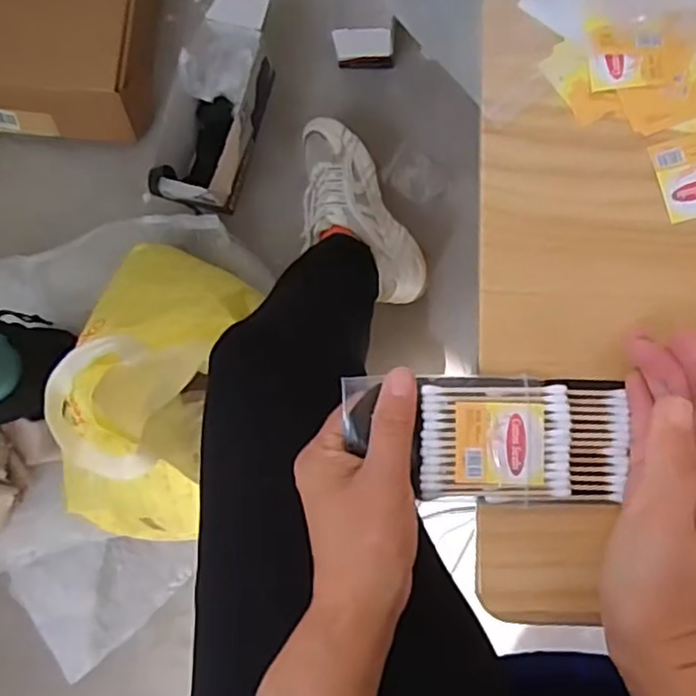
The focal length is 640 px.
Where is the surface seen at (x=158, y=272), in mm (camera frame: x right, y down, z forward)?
(-211, -84, 723)

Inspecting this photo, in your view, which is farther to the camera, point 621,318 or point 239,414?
point 239,414

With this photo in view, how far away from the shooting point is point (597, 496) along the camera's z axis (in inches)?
12.17

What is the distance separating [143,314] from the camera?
25.22 inches

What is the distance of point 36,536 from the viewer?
82.1 cm

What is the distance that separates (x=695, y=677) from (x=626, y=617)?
1.15 inches

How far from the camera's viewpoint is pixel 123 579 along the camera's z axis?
2.819 feet

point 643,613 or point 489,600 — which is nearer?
point 643,613

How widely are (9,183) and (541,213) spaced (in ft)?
2.829

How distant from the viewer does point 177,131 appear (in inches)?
33.81

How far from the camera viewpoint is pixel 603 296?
32.6 centimetres

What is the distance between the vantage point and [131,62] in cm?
86.0

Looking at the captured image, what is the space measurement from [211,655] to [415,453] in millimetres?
189

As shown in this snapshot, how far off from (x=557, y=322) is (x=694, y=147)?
0.119 m

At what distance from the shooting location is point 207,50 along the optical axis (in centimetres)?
82.8

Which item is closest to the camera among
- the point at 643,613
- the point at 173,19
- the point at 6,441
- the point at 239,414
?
the point at 643,613

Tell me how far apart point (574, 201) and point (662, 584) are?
0.617 feet

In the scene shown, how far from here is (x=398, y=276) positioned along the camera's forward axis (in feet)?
2.548

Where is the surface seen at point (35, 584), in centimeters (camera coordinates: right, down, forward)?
(-38.7, 29.2, 81.6)

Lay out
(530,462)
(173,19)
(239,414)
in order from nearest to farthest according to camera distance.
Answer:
(530,462), (239,414), (173,19)

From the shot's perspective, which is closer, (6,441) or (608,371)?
(608,371)

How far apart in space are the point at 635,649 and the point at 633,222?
203 mm

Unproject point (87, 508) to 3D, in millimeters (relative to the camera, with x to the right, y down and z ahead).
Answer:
(-306, 188, 771)
